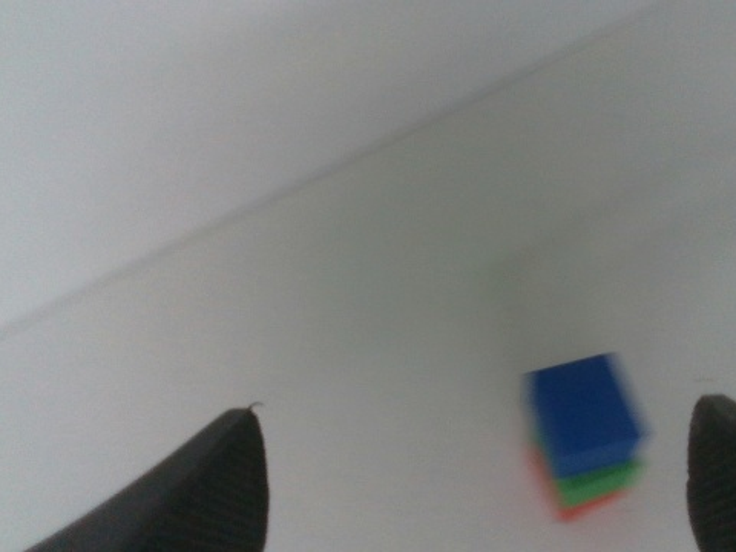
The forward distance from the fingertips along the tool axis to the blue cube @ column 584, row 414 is 225mm.
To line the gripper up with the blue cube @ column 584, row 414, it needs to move 68mm to the right.
